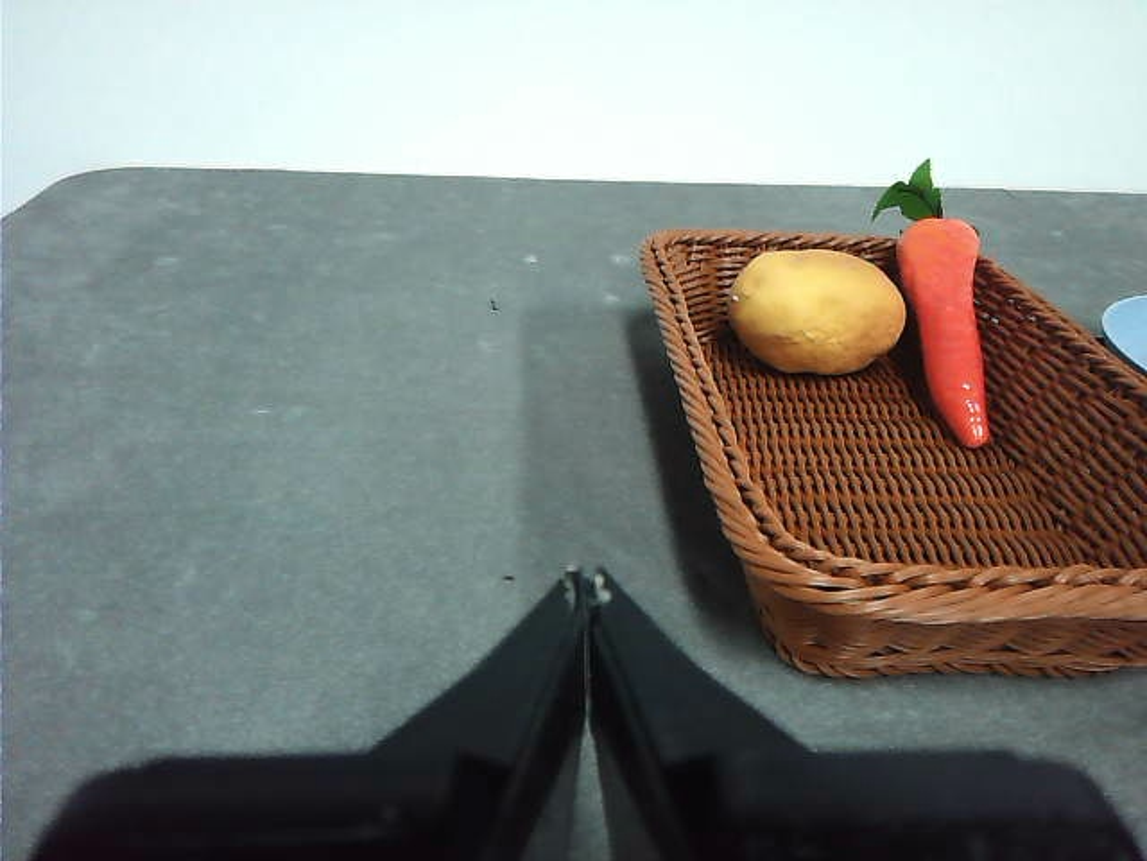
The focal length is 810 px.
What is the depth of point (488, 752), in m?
0.078
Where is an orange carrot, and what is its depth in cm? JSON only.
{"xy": [938, 250], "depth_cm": 41.9}
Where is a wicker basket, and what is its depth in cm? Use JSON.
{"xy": [1042, 555], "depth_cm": 31.8}
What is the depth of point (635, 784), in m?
0.086
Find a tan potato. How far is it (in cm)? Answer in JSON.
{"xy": [810, 313], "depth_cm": 38.7}
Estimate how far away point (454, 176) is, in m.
0.713
